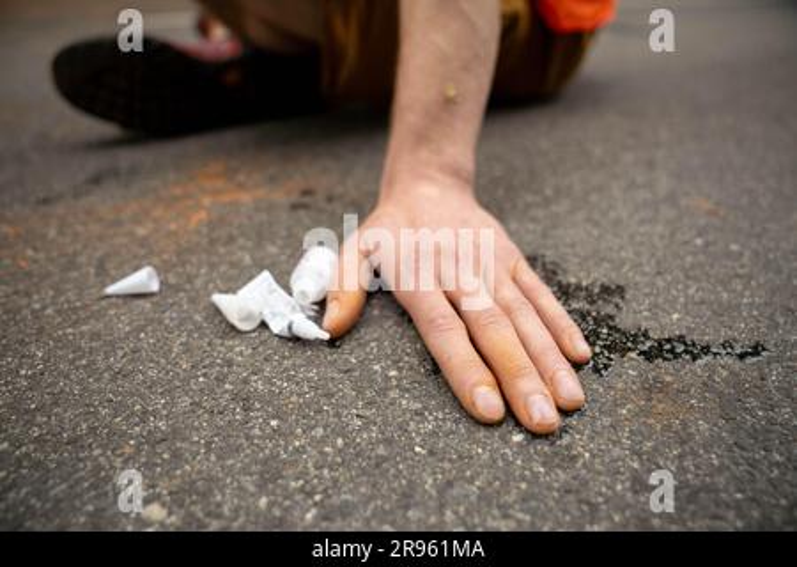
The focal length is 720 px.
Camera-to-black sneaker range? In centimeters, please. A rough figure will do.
Approx. 68 cm.
